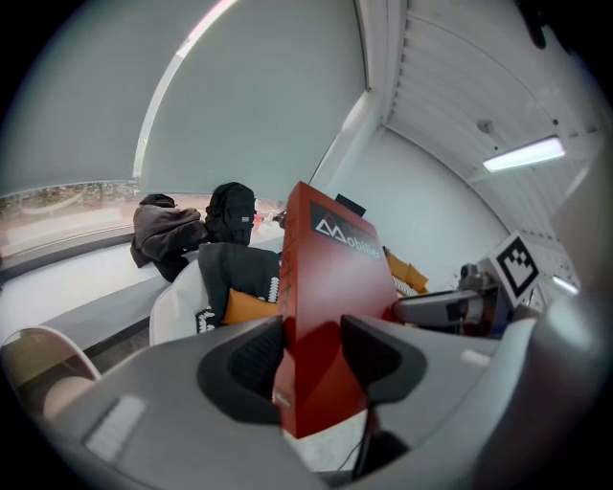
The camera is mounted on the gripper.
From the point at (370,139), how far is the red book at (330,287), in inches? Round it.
118
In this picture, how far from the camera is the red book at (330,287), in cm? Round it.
11
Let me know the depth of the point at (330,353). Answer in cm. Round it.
9
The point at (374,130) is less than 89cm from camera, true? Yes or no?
no
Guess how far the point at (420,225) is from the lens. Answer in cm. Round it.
230
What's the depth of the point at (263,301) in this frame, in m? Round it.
0.71
